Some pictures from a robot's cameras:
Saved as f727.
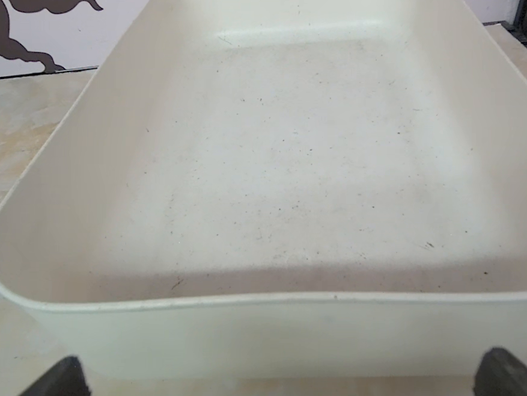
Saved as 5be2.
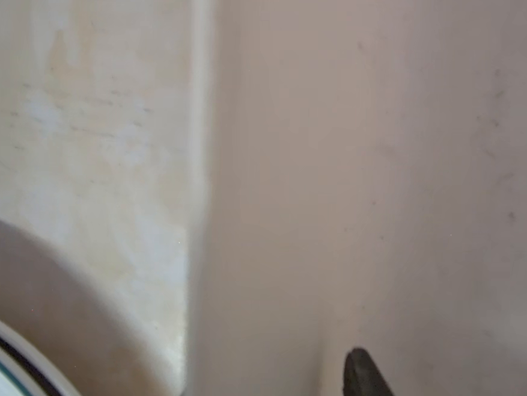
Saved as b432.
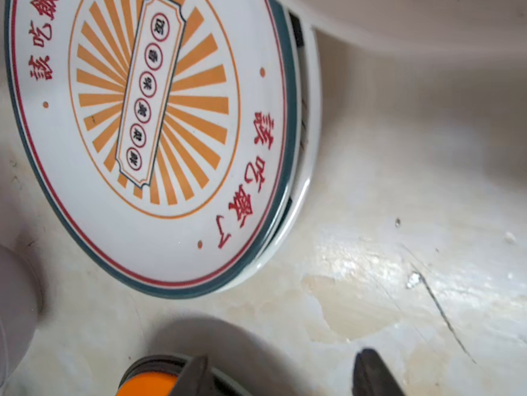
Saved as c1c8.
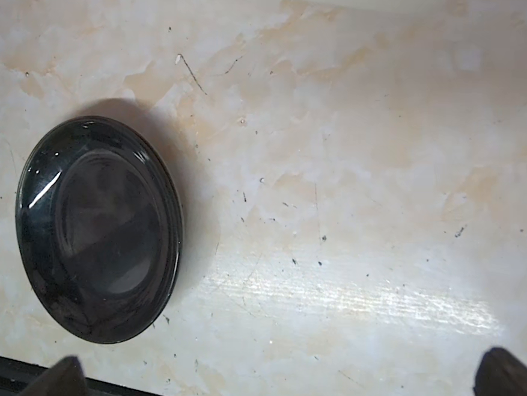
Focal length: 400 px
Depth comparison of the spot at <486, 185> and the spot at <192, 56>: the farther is the spot at <192, 56>.
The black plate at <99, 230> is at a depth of 32.1 centimeters.
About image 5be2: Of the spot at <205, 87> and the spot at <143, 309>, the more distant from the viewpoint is the spot at <143, 309>.
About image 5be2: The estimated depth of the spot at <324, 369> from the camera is 12.4 centimeters.
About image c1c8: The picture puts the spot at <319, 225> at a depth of 26.3 centimeters.
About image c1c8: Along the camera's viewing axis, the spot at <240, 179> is 28.0 centimeters out.
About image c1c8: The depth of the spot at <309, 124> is 25.6 centimeters.
